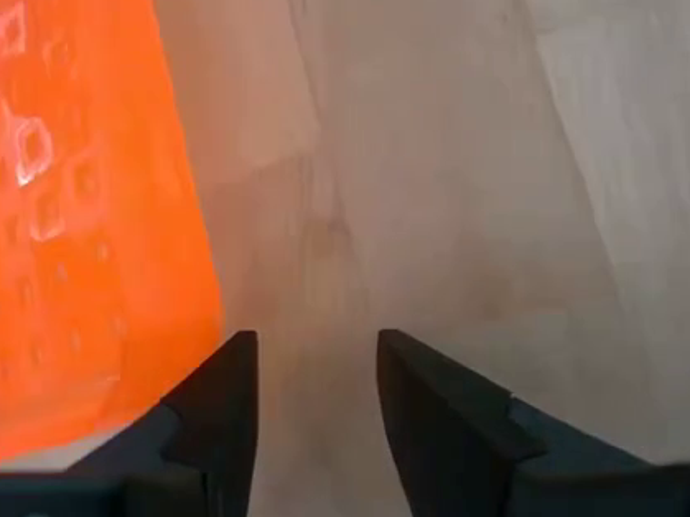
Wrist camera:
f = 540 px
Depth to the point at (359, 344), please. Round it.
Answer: 12 cm
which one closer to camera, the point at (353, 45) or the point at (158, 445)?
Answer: The point at (158, 445)
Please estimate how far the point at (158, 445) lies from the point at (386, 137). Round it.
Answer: 8 cm
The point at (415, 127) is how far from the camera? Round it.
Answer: 12 cm
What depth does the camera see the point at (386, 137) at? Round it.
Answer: 12 cm
